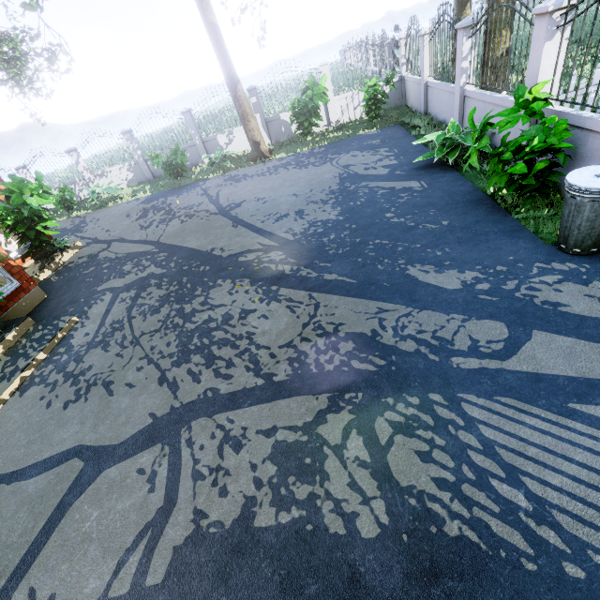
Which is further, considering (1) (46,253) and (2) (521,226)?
(1) (46,253)

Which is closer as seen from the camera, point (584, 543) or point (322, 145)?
point (584, 543)

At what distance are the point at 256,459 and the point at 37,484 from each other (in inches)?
106

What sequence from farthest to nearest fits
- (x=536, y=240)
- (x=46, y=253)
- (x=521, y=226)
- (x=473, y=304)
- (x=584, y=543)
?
(x=46, y=253)
(x=521, y=226)
(x=536, y=240)
(x=473, y=304)
(x=584, y=543)

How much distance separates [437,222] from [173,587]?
19.5 ft

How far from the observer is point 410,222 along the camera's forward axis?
573cm

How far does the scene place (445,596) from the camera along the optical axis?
1.96 m

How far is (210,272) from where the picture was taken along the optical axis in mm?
6352

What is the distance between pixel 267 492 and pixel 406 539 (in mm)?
1196

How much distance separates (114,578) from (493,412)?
11.8 ft

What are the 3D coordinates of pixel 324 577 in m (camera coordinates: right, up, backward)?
(0.18, -2.02, -2.19)

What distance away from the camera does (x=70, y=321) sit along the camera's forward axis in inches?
241

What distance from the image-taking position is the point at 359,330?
13.0 ft

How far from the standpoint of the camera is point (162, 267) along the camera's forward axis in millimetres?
7199

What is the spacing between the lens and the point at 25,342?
5828 mm

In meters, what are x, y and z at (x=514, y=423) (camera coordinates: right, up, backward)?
(1.88, -1.08, -2.63)

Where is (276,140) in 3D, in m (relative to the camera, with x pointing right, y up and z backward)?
(-1.17, 7.82, -14.67)

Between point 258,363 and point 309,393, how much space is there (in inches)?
35.6

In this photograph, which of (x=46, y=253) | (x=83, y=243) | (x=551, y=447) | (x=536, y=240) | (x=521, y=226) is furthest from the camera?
(x=83, y=243)

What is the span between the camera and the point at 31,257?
955cm

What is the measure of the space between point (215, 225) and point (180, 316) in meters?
3.93

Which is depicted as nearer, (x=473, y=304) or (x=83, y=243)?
(x=473, y=304)

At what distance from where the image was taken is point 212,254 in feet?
23.0
